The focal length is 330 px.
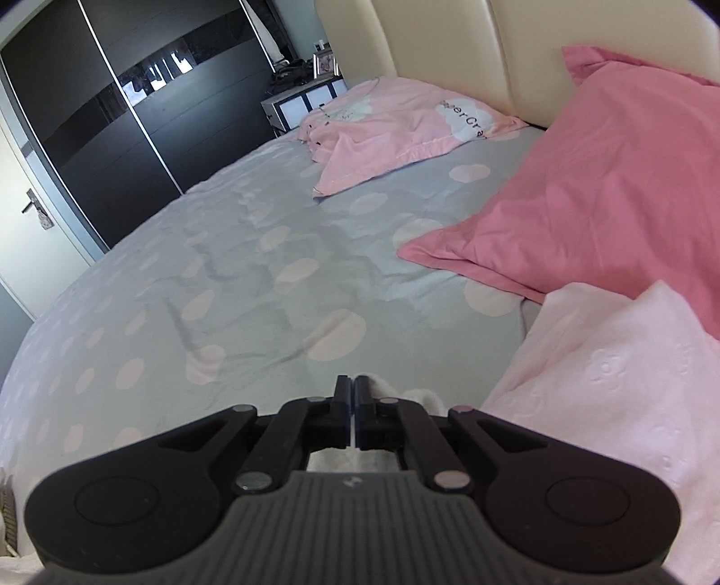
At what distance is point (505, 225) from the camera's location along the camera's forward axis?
1.102ft

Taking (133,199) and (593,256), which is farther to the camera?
(133,199)

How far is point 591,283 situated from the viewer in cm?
25.1

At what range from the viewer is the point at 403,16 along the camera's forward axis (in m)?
0.657

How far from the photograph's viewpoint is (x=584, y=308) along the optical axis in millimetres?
228

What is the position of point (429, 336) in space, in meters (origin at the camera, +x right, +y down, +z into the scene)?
(0.074, 0.032, 0.324)

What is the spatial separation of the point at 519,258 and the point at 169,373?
18.54 inches

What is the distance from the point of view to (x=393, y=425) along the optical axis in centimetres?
9.1

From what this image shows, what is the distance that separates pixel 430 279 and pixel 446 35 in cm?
65.7

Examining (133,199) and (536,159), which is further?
(133,199)

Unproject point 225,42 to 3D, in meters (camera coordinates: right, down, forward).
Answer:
(-0.803, -1.633, 1.532)

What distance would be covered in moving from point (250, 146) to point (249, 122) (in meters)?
0.165

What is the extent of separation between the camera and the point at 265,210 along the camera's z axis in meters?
0.704

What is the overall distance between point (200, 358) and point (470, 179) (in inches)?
19.36

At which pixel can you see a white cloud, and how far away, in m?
(462, 121), 0.597 m

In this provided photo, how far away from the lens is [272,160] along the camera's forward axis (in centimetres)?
99.3

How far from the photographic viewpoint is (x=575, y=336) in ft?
0.682

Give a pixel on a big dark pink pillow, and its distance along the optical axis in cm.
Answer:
(599, 180), 23.9 cm

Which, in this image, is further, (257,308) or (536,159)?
(257,308)
